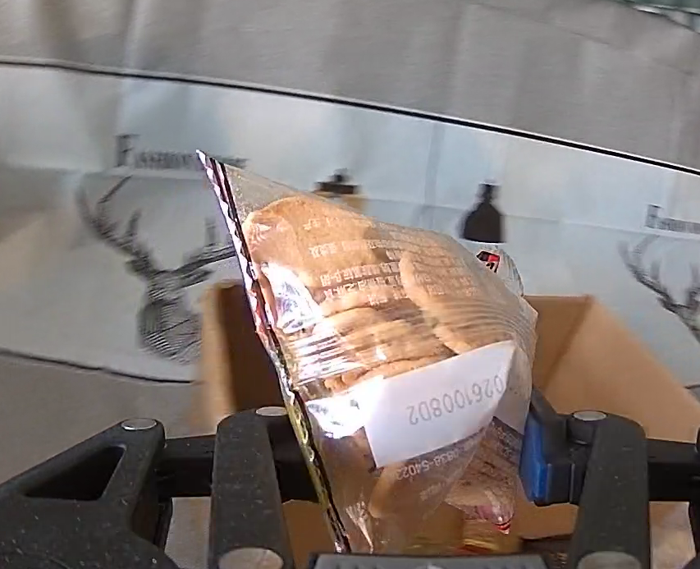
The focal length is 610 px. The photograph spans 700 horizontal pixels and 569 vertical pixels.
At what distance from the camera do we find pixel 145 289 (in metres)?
0.531

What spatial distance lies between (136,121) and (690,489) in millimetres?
542

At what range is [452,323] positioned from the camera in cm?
11.9

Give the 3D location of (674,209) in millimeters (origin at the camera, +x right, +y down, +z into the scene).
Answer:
(428, -96, 719)

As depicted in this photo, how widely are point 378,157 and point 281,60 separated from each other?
139 millimetres

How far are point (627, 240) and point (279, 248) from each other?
696 mm

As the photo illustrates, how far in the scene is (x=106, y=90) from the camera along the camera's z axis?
1.657 ft

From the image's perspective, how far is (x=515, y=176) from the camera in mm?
654

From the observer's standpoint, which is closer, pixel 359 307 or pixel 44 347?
pixel 359 307

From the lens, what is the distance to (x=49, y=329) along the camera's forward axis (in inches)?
17.61

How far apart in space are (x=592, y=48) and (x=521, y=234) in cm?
23.7

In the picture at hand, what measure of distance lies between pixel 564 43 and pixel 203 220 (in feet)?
1.442

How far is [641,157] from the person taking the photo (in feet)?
2.257

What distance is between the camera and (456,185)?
0.639 meters

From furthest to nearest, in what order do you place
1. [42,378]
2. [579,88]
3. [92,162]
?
[579,88] > [92,162] > [42,378]

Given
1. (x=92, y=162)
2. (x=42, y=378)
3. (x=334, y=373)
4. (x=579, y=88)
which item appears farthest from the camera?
(x=579, y=88)

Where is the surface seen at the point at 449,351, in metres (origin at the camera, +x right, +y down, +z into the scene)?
(0.019, 0.013, 0.115)

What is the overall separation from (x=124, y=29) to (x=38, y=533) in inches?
20.90

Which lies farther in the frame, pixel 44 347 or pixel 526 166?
pixel 526 166

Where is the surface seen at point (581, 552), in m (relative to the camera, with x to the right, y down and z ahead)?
(0.026, 0.032, 0.062)

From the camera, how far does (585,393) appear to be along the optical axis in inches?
17.01

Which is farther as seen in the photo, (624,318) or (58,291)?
(624,318)

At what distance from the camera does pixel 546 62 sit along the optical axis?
0.621 meters
